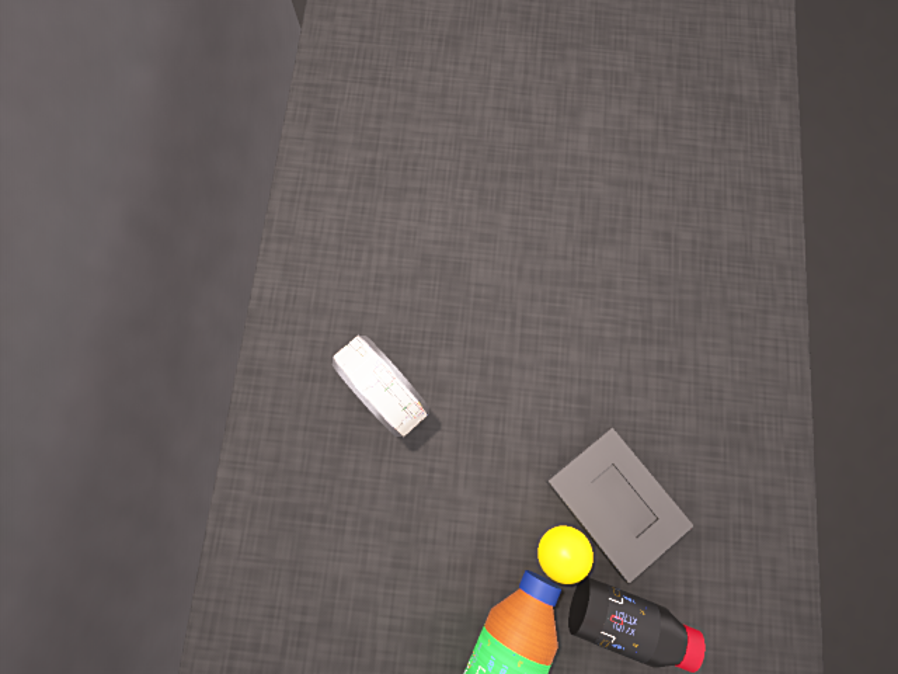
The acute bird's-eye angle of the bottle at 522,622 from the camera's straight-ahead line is 24 deg.
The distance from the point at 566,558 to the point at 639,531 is 0.08 m.
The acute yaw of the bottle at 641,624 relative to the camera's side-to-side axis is 21 deg.
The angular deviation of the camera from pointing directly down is 12 deg.
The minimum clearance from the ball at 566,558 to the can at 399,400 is 0.13 m.
